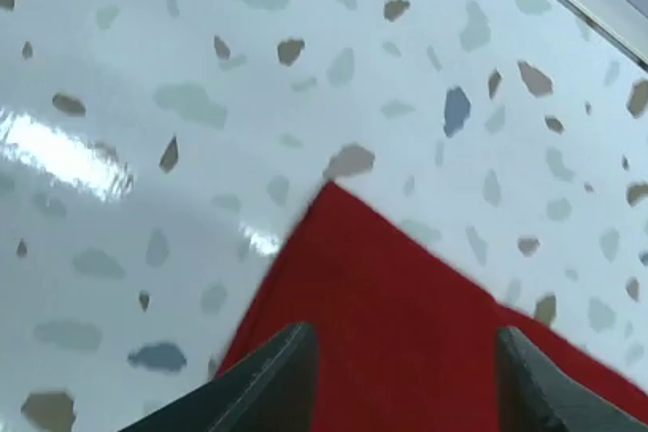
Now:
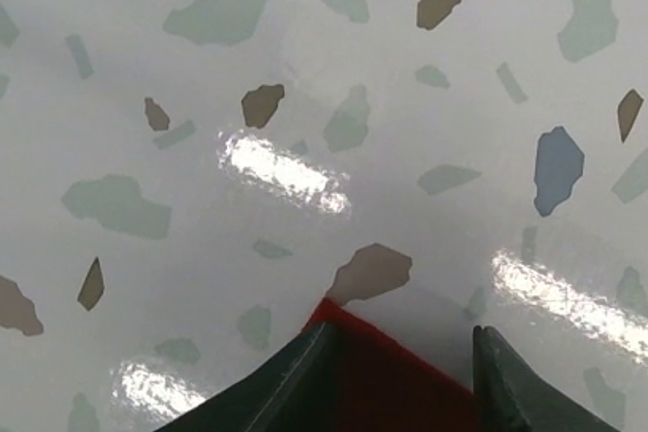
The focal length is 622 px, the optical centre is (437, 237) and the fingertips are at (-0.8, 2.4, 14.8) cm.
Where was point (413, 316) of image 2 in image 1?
[376, 189]
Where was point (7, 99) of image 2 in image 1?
[116, 23]
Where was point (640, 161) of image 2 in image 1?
[499, 111]
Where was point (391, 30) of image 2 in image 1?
[369, 17]
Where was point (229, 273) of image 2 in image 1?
[263, 154]
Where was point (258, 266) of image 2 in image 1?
[281, 150]
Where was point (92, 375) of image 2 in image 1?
[166, 220]
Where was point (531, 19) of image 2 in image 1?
[446, 23]
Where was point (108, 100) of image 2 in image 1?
[189, 34]
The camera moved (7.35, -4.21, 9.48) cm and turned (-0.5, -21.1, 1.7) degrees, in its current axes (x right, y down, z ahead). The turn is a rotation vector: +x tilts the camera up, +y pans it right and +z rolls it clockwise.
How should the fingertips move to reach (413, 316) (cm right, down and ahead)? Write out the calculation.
Match in image 1: (376, 189)
Lens distortion: small
Corrected for the turn = (376, 189) rotated by (0.5, 21.1, -1.7) degrees = (608, 180)
Disparity in x = 608 - 413 = 195 px
Pixels from centre = 608 - 437 = 171 px
Depth = (focal length * move right - pixels from centre * move ahead) / disparity = (622 * 7.35 - 171 * 9.48) / 195 = (4571.7 - 1621.08) / 195 = 2950.62 / 195 = 15.1 cm
Right of the camera = (x - centre x) * depth / focal length = (413 - 437) * 15.1 / 622 = -0.6 cm
Down from the camera = (y - centre y) * depth / focal length = (316 - 237) * 15.1 / 622 = 1.9 cm
Offset = (right, down, depth) - fingertips = (-0.6, 1.9, 15.1) - (-0.8, 2.4, 14.8) = (0.2, -0.5, 0.3) cm
Between the fingers? maybe
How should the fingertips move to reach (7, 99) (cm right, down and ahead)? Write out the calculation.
Match in image 1: (116, 23)
Lens distortion: small
Corrected for the turn = (116, 23) rotated by (0.5, 21.1, -1.7) degrees = (364, 46)
Disparity in x = 364 - 7 = 357 px
Pixels from centre = 364 - 437 = -73 px
Depth = (focal length * move right - pixels from centre * move ahead) / disparity = (622 * 7.35 - (-73) * 9.48) / 357 = (4571.7 - (-692.04)) / 357 = 5263.74 / 357 = 14.7 cm
Right of the camera = (x - centre x) * depth / focal length = (7 - 437) * 14.7 / 622 = -10.2 cm
Down from the camera = (y - centre y) * depth / focal length = (99 - 237) * 14.7 / 622 = -3.3 cm
Offset = (right, down, depth) - fingertips = (-10.2, -3.3, 14.7) - (-0.8, 2.4, 14.8) = (-9.4, -5.7, -0.1) cm
Between the fingers? no
